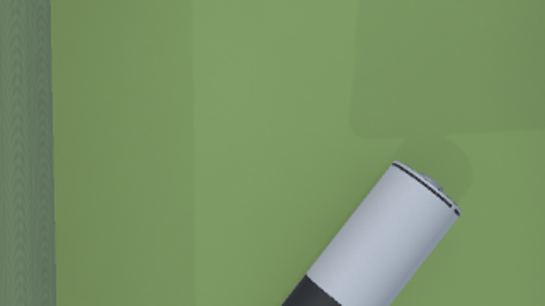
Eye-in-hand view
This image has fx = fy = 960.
<question>How far is the bin at (x=340, y=46) from where the picture was taken?</question>
<answer>21.3 cm.</answer>
<question>What's the distance between the spot at pixel (x=438, y=24) and the bin at (x=340, y=46)?</question>
<answer>2.3 cm.</answer>
<question>How far into the scene is the spot at pixel (x=201, y=232), counting from the camera?</question>
<answer>21.1 cm.</answer>
<question>Range to the spot at pixel (x=296, y=208)?</question>
<answer>21.3 cm.</answer>
<question>From this vantage point, how far off is the spot at pixel (x=318, y=17)?</question>
<answer>21.2 cm.</answer>
